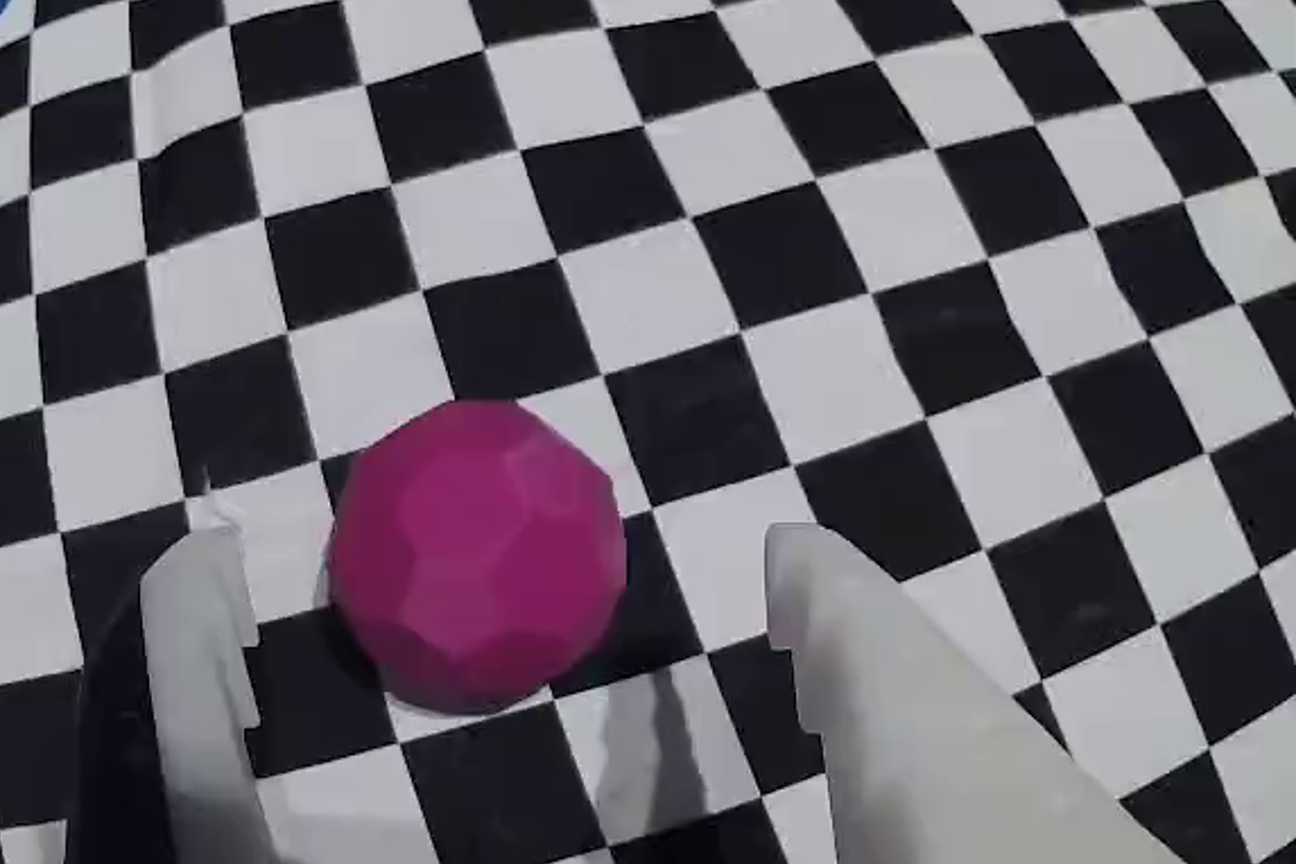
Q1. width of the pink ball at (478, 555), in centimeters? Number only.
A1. 3.3

